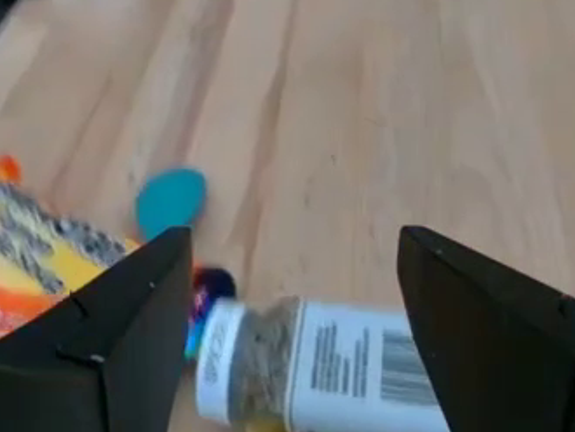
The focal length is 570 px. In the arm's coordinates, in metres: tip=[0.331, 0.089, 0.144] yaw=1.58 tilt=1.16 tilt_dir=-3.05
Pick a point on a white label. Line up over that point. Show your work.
White label: pixel (328, 364)
Spot straight below the gripper: (330, 430)
Gap right in the picture: about 0.001 m
Gap up in the picture: about 0.020 m
Picture right, in the arm's axes = (cos(yaw), sin(yaw)) = (cos(1.58), sin(1.58)) = (-0.009, 1.000)
Picture up, in the arm's axes = (-sin(yaw), cos(yaw)) = (-1.000, -0.009)
Move = gap right * picture right + gap up * picture up = 0.001 * (-0.009, 1.000) + 0.020 * (-1.000, -0.009) = (-0.020, 0.001) m
Goal = tip + move = (0.331, 0.089) + (-0.020, 0.001) = (0.311, 0.090) m
Distance to move = sqrt((-0.020)^2 + 0.001^2) = 0.02002 m
Lined up already (within 0.02 m)? 0.02002 >= 0.02, so no
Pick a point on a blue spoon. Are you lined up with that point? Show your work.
Blue spoon: pixel (171, 199)
Spot straight below the gripper: (330, 430)
Gap right in the picture: about -0.069 m
Gap up in the picture: about 0.124 m
Picture right, in the arm's axes = (cos(yaw), sin(yaw)) = (cos(1.58), sin(1.58)) = (-0.009, 1.000)
Picture up, in the arm's axes = (-sin(yaw), cos(yaw)) = (-1.000, -0.009)
Move = gap right * picture right + gap up * picture up = -0.069 * (-0.009, 1.000) + 0.124 * (-1.000, -0.009) = (-0.123, -0.070) m
Goal = tip + move = (0.331, 0.089) + (-0.123, -0.070) = (0.208, 0.019) m
Distance to move = sqrt((-0.123)^2 + (-0.070)^2) = 0.142 m
Lined up (within 0.02 m)? 0.142 >= 0.02, so no
